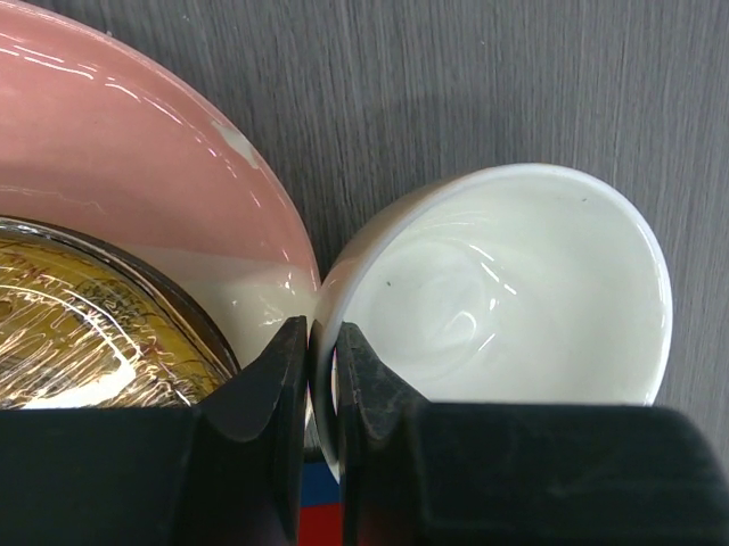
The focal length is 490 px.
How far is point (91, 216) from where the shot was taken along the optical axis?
0.14 m

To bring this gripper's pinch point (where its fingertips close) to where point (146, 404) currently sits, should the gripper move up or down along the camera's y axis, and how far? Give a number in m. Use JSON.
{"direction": "down", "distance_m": 0.023}

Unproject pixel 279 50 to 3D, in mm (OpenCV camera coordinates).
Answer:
(-28, -72, 156)

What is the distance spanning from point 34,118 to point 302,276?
0.298 feet

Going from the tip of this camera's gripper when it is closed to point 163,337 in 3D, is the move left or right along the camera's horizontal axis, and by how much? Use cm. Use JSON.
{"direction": "left", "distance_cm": 4.5}

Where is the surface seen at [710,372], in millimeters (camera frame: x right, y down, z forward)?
(208, 60, 312)

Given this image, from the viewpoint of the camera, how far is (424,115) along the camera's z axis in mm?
184

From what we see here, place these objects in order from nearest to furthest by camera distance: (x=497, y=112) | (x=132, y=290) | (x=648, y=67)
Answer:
(x=132, y=290)
(x=497, y=112)
(x=648, y=67)

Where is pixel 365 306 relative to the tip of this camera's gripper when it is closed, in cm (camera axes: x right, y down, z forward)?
(1.5, -0.7, 2.4)

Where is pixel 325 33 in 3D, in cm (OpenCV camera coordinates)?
(-1.3, -7.9, 16.1)

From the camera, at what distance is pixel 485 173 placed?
0.13m

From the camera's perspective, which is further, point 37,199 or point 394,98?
point 394,98

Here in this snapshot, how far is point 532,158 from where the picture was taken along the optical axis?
0.689 feet

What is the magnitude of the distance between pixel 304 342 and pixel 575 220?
0.09 m

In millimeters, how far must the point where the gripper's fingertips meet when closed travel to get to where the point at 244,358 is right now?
44

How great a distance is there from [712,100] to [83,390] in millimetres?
294

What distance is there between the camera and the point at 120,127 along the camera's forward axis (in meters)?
0.14

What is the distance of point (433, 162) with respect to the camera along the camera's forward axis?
191 mm

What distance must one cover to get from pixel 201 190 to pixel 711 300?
0.938ft

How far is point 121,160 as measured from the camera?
0.14 m

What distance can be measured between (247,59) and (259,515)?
13.7 centimetres

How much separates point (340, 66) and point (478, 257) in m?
0.08

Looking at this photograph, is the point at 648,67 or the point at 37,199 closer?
the point at 37,199

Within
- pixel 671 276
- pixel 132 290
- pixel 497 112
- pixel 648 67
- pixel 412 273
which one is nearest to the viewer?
pixel 132 290

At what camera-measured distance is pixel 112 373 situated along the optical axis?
5.73 inches

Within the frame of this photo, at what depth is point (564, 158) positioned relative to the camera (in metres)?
0.22

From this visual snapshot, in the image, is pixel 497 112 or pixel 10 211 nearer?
pixel 10 211
